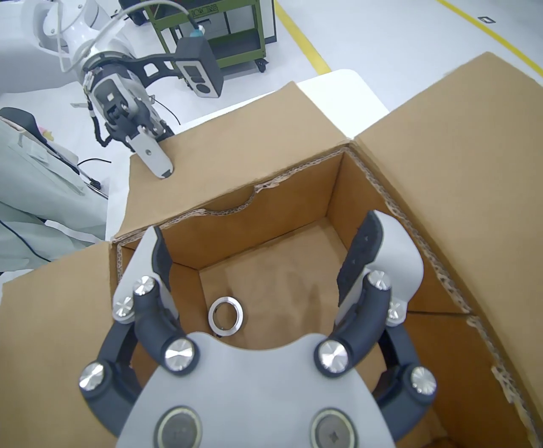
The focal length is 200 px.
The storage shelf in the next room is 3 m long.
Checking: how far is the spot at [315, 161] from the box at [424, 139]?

82 mm.

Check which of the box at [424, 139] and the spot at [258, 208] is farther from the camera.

The spot at [258, 208].

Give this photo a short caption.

A robot gripper reaches over an open box with a ring inside.

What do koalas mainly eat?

Eucalyptus leaves

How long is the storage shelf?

The storage shelf is 3 m long.

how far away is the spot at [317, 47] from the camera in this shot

1433 mm.

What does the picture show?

A gripper's two fingers are held above an open brown box containing a ring, with another robot arm and a green cart in the background.

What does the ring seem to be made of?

Shiny metal

